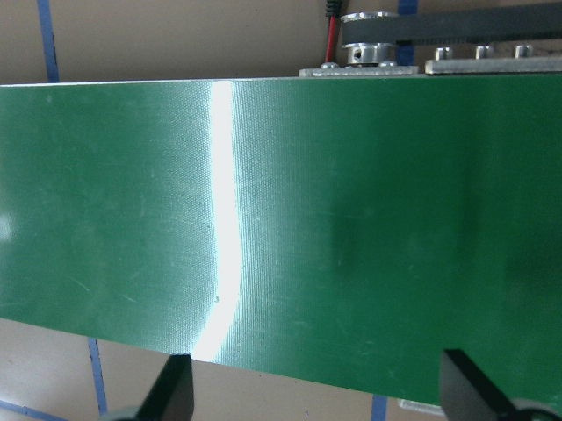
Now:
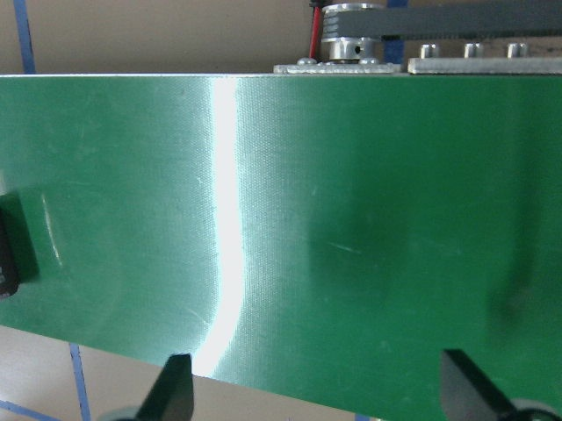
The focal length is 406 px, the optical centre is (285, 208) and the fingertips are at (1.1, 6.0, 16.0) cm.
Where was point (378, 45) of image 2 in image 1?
[393, 49]
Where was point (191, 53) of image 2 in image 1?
[212, 61]
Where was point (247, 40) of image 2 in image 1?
[265, 48]
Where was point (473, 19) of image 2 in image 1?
[482, 24]
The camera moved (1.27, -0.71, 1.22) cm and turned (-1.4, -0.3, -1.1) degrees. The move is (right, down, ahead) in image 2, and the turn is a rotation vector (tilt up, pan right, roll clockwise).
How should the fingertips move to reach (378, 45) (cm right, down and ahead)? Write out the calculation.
In image 1: (393, 49)
Lens distortion: small
Corrected for the turn = (393, 49) rotated by (1.4, 0.3, 1.1) degrees = (400, 39)
Shift in x = 400 - 378 = 22 px
Pixels from centre = 400 - 285 = 115 px
Depth = (focal length * move right - pixels from centre * move ahead) / shift = (406 * 1.27 - 115 * 1.22) / 22 = (515.62 - 140.3) / 22 = 375.32 / 22 = 17.1 cm
Right of the camera = (x - centre x) * depth / focal length = (378 - 285) * 17.1 / 406 = 3.9 cm
Down from the camera = (y - centre y) * depth / focal length = (45 - 208) * 17.1 / 406 = -6.9 cm
Offset = (right, down, depth) - fingertips = (3.9, -6.9, 17.1) - (1.1, 6.0, 16.0) = (2.8, -12.9, 1.1) cm
Between the fingers? no
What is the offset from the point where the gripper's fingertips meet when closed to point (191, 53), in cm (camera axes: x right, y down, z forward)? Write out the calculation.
In image 1: (212, 61)
Lens distortion: small
Corrected for the turn = (212, 61) rotated by (1.4, 0.3, 1.1) degrees = (216, 48)
Shift in x = 216 - 191 = 25 px
Pixels from centre = 216 - 285 = -69 px
Depth = (focal length * move right - pixels from centre * move ahead) / shift = (406 * 1.27 - (-69) * 1.22) / 25 = (515.62 - (-84.18)) / 25 = 599.8 / 25 = 24.0 cm
Right of the camera = (x - centre x) * depth / focal length = (191 - 285) * 24.0 / 406 = -5.6 cm
Down from the camera = (y - centre y) * depth / focal length = (53 - 208) * 24.0 / 406 = -9.2 cm
Offset = (right, down, depth) - fingertips = (-5.6, -9.2, 24.0) - (1.1, 6.0, 16.0) = (-6.7, -15.2, 8.0) cm
Between the fingers? no
